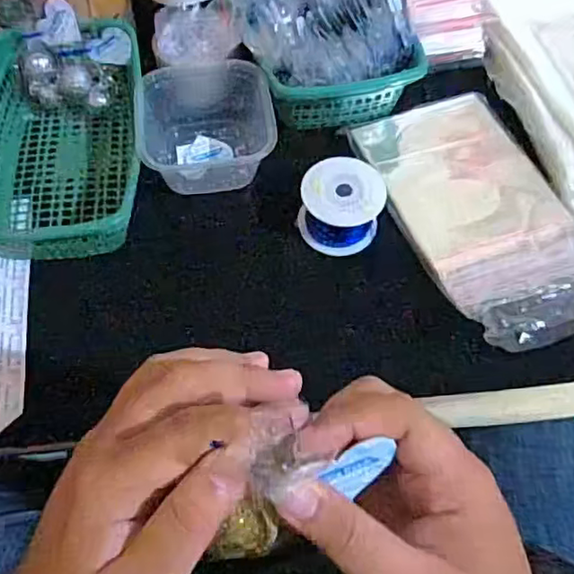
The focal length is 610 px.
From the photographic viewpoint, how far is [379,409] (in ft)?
0.794

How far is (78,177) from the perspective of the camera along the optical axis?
54.8 cm

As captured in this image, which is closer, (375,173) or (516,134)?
(375,173)

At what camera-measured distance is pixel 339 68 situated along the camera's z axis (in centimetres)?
51.4

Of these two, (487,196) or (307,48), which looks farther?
(487,196)

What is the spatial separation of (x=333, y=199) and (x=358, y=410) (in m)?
0.278

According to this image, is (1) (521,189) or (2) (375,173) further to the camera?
(1) (521,189)

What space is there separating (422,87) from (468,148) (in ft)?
0.281

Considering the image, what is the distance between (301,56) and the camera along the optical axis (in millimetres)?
507

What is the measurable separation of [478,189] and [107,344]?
0.380 m

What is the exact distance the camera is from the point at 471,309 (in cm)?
49.7

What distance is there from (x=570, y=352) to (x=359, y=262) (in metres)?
0.170

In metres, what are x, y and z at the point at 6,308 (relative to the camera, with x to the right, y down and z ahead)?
(-0.234, 0.018, 0.485)

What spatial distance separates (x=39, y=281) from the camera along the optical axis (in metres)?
0.499

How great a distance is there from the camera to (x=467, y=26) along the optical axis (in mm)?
616

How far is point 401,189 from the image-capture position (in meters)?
0.640

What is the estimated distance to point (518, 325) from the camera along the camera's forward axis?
491mm

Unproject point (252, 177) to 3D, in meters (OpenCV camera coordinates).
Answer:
(-0.033, -0.103, 0.556)

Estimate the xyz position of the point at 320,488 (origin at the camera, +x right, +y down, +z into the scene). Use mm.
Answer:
(11, 74, 233)

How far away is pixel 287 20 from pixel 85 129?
8.65 inches

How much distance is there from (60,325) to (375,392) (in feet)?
1.101
